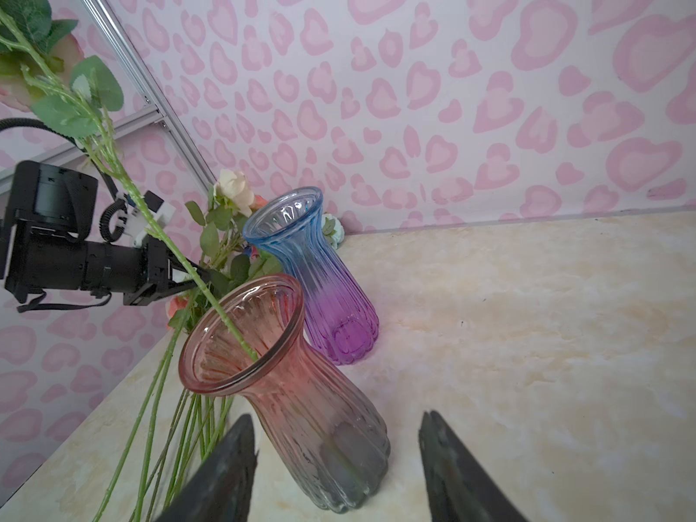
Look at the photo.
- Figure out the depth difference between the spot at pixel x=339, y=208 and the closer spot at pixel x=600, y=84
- ~0.311 metres
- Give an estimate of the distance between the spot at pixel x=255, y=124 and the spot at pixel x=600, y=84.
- ~0.607 metres
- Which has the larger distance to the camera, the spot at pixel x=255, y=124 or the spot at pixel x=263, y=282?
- the spot at pixel x=255, y=124
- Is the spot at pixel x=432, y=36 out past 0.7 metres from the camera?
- no
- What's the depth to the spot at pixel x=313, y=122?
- ~0.599 metres
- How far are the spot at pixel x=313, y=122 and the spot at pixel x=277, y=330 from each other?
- ~0.473 metres
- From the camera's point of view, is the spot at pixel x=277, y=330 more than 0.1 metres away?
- yes
